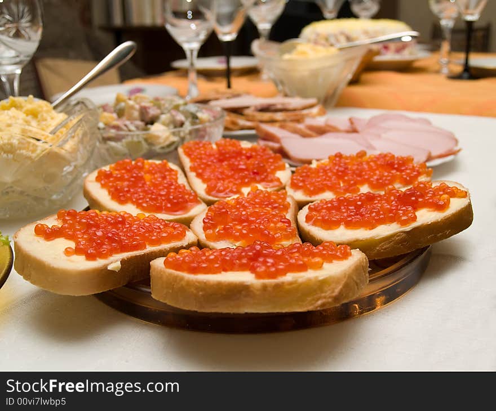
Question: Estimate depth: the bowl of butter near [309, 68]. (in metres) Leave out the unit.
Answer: 0.889

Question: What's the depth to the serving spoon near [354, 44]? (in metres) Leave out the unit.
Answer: 0.947

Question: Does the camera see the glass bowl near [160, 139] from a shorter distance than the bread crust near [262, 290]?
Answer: No.

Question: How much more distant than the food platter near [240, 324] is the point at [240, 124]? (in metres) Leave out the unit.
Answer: 0.292

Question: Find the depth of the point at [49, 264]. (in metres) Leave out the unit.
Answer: 0.510

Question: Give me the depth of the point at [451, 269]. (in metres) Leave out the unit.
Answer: 0.559

